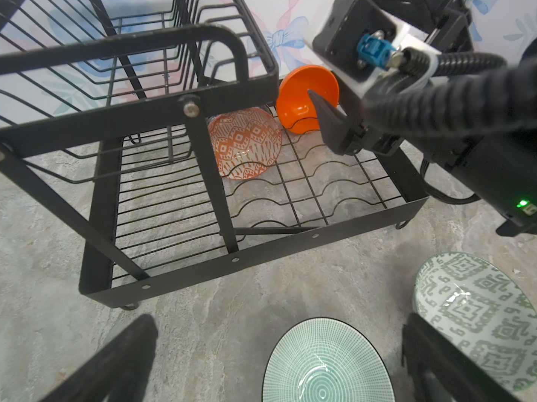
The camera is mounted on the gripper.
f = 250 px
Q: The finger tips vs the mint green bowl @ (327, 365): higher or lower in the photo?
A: Higher.
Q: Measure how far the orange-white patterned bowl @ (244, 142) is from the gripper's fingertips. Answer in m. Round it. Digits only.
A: 0.34
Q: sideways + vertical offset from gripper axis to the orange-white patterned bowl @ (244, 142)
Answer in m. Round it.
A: left: 0.05, down: 0.05
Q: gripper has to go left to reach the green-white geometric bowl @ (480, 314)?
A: No.
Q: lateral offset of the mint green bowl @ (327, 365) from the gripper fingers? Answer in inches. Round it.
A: right: 2
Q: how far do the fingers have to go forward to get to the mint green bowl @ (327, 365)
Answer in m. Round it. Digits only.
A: 0.10
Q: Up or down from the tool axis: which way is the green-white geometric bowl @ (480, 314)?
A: down
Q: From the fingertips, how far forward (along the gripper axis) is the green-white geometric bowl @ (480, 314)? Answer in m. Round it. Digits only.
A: 0.13
